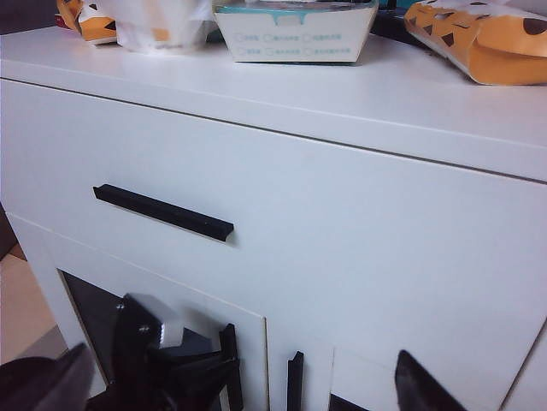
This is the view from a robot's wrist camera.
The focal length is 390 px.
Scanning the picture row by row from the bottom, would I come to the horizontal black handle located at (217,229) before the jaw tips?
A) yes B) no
B

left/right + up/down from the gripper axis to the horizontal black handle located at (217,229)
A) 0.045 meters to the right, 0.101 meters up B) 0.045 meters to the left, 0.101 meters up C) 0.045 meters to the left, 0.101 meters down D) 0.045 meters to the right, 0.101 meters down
C

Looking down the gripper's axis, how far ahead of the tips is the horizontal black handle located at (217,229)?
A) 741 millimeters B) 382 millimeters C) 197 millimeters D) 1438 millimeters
C

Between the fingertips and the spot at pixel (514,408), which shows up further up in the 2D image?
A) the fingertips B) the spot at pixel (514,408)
A

